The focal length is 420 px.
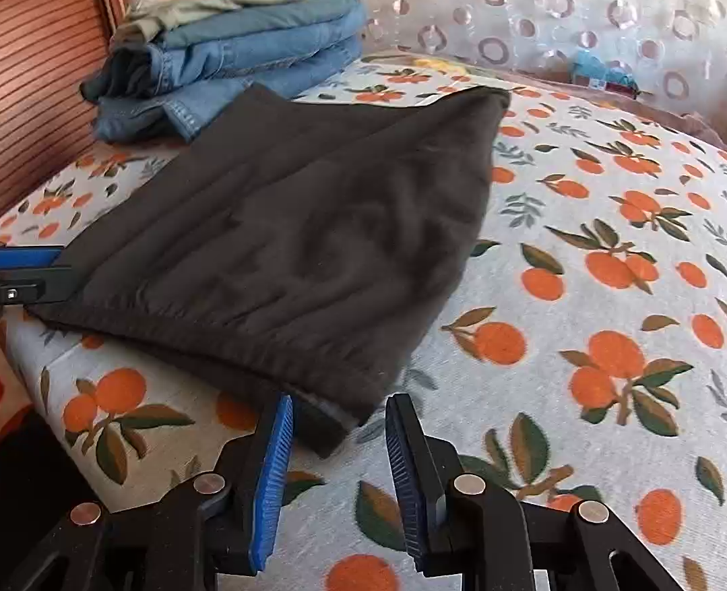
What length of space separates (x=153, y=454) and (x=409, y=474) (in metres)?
0.099

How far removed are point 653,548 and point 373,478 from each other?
101 mm

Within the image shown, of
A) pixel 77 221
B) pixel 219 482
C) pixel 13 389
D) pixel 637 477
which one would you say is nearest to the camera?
pixel 219 482

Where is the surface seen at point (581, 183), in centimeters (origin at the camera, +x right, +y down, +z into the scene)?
(14.2, -7.3, 23.8)

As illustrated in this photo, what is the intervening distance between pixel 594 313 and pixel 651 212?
4.44 inches

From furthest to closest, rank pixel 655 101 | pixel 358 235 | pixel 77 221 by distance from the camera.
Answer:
pixel 655 101 > pixel 77 221 > pixel 358 235

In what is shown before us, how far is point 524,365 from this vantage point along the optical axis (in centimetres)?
14.9

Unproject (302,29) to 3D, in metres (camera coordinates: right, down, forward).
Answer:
(-0.056, -0.258, 0.342)

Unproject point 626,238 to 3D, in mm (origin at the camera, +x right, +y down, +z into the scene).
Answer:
(148, -32, 198)

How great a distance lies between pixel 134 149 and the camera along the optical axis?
0.336m

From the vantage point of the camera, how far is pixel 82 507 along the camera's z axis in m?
0.061

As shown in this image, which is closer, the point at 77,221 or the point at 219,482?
the point at 219,482

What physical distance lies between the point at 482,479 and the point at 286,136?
270 mm

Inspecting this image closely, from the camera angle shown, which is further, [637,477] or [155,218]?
[155,218]

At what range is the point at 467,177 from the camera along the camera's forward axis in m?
0.206

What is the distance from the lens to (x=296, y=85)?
0.364 meters

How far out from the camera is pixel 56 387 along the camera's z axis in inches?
5.86

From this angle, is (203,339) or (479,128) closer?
(203,339)

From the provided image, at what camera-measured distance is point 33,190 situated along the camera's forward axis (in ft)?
2.040

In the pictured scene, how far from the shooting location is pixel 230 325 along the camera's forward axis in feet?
0.494

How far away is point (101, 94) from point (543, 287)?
40.6 centimetres

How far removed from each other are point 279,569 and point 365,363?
0.072 metres

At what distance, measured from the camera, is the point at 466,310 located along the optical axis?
0.170 m
